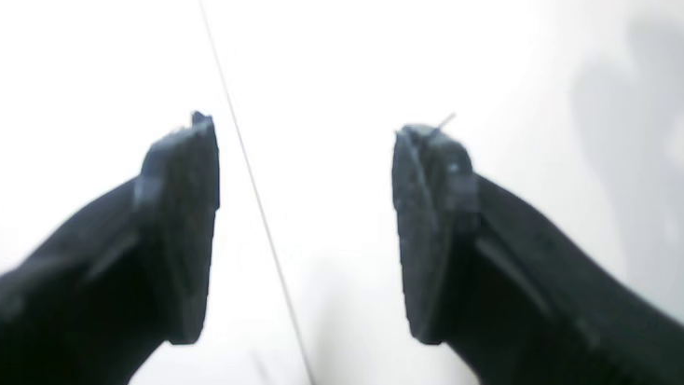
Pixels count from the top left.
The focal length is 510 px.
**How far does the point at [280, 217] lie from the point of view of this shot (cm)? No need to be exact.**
21

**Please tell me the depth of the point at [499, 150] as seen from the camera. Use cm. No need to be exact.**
22

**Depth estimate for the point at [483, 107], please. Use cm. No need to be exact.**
23

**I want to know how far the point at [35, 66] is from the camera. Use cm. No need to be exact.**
22

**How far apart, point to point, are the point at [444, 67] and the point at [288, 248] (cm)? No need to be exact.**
11

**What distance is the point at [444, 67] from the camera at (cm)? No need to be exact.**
23

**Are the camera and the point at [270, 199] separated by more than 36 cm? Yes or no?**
no

